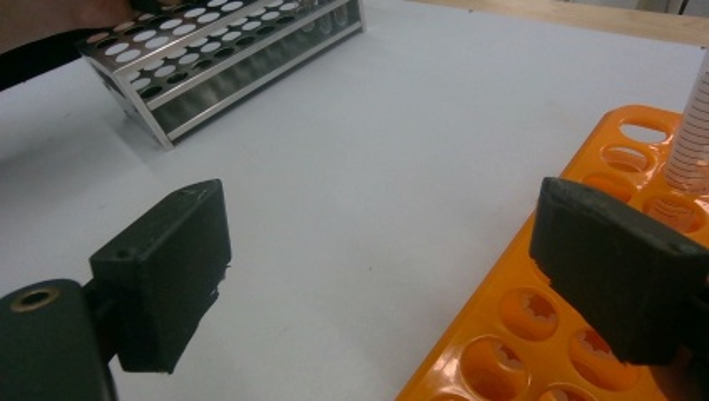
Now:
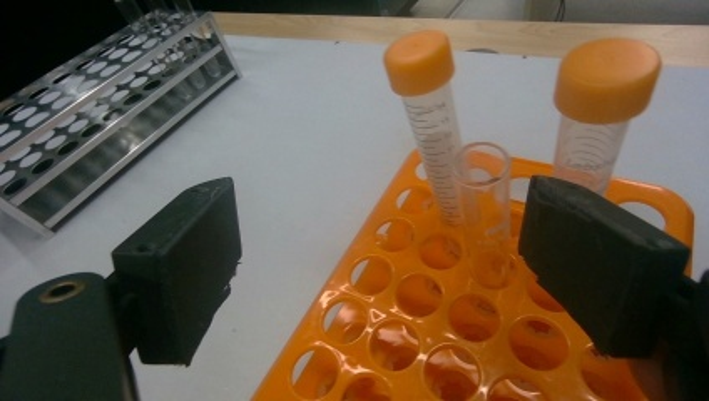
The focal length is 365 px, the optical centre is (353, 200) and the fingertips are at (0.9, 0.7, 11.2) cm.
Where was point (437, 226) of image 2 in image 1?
[662, 186]
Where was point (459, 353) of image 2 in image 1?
out of view
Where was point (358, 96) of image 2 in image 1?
[500, 63]
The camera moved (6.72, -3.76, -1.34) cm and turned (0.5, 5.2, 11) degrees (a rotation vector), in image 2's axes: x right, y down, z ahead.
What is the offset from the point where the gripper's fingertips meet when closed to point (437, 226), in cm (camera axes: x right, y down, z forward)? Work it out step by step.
In image 1: (662, 186)
Lens distortion: small
With the camera's turn undone = (662, 186) rotated by (-0.5, -5.2, -11) degrees = (602, 138)
Parallax in x = 602 - 437 = 165 px
Pixels from centre = 602 - 353 = 249 px
Depth = (focal length * move right - pixels from centre * move ahead) / parallax = (365 * 6.72 - 249 * (-1.34)) / 165 = (2452.8 - (-333.66)) / 165 = 2786.46 / 165 = 16.9 cm
Right of the camera = (x - centre x) * depth / focal length = (437 - 353) * 16.9 / 365 = 3.9 cm
Down from the camera = (y - centre y) * depth / focal length = (226 - 200) * 16.9 / 365 = 1.2 cm
From the fingertips = (right, down, depth) - fingertips = (3.9, 1.2, 16.9) - (0.9, 0.7, 11.2) = (3.0, 0.5, 5.7) cm
Is that point where the fingertips would close? no
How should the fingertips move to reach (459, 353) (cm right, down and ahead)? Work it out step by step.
In image 1: out of view, so can't triangulate
Depth ≈ 13.0 cm
Right of the camera = (x - centre x) * depth / focal length = (459 - 353) * 13.0 / 365 = 3.8 cm
Down from the camera = (y - centre y) * depth / focal length = (353 - 200) * 13.0 / 365 = 5.4 cm
From the fingertips = (right, down, depth) - fingertips = (3.8, 5.4, 13.0) - (0.9, 0.7, 11.2) = (2.9, 4.7, 1.8) cm
Is that point where the fingertips would close? no
